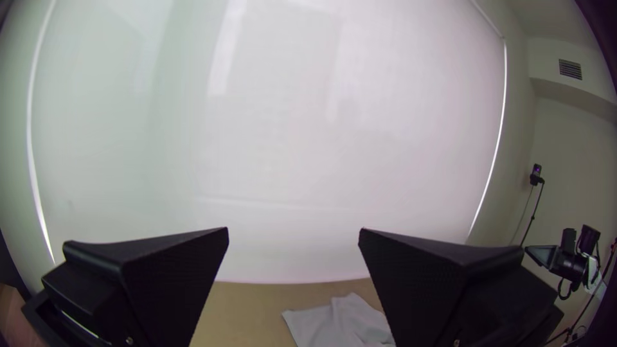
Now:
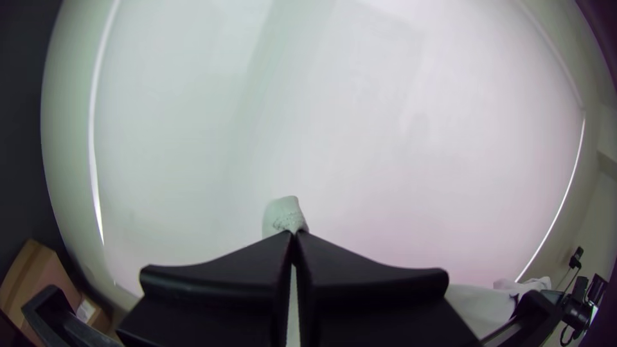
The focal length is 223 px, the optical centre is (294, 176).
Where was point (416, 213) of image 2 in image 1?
[336, 131]
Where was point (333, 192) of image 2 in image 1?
[245, 122]
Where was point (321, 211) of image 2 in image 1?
[238, 145]
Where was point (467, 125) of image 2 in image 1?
[364, 43]
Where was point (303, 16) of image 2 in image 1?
out of view
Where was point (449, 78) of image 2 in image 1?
[337, 7]
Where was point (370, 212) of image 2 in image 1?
[287, 136]
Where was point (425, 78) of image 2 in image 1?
[313, 10]
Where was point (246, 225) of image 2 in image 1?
[170, 180]
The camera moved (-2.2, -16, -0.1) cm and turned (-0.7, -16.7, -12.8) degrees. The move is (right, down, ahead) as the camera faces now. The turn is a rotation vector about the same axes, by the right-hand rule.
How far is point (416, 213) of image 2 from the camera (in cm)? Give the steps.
In image 1: (336, 131)
Lens distortion: too large to triangulate
Depth: about 46.0 cm
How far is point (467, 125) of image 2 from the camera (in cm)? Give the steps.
In image 1: (364, 43)
Lens distortion: too large to triangulate
Depth: about 37.9 cm
